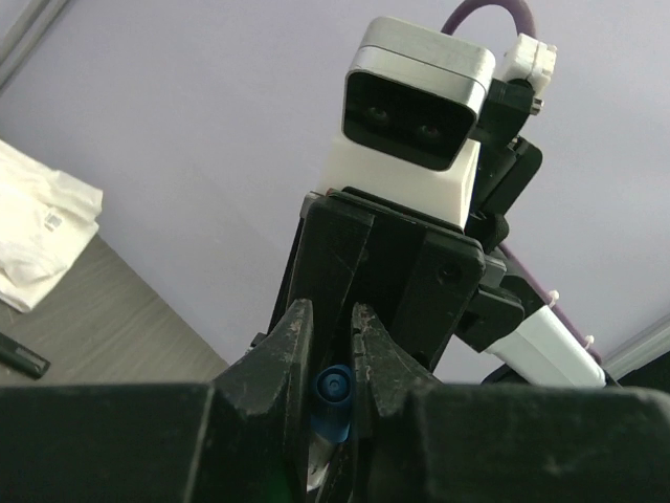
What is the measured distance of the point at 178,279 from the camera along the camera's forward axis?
2.562 feet

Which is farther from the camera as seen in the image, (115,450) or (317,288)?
(317,288)

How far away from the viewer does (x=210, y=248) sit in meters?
0.76

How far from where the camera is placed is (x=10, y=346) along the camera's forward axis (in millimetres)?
479

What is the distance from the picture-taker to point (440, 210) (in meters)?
0.17

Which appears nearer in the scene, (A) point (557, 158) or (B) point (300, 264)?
(B) point (300, 264)

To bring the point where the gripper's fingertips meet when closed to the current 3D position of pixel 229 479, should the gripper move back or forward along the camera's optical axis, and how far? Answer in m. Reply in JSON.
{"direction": "back", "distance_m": 0.103}

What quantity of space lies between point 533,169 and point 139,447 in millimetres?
247

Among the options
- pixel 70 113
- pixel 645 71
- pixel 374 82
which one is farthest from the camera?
pixel 70 113

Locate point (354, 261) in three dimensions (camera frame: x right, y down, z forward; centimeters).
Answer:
(0.7, 0.3, 15.2)

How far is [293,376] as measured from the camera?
84mm

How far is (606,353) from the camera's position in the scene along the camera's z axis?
75.8 centimetres

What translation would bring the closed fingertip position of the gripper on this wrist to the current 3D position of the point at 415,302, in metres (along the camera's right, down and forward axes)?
(0.029, -0.002, 0.002)

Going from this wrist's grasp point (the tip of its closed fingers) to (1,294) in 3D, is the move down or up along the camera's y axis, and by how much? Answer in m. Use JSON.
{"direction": "down", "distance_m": 0.032}

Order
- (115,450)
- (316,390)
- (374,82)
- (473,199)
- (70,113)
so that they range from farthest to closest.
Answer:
(70,113) > (473,199) > (374,82) > (316,390) > (115,450)

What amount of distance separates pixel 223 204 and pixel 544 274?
0.54m

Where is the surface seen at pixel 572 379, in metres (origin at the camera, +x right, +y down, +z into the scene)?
(0.186, 0.101, 0.351)

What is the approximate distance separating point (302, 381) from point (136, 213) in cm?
75.0

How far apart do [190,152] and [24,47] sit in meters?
0.29

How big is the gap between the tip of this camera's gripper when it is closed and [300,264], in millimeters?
18

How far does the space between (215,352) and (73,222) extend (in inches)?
11.90

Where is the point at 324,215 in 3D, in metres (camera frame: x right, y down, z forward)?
(-0.004, -0.012, 0.151)

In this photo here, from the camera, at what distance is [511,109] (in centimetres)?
14.1

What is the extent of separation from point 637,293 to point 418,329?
29.14 inches

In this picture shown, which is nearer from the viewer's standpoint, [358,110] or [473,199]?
[358,110]

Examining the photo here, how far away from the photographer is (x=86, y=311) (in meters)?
0.61

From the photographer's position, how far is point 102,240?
737mm
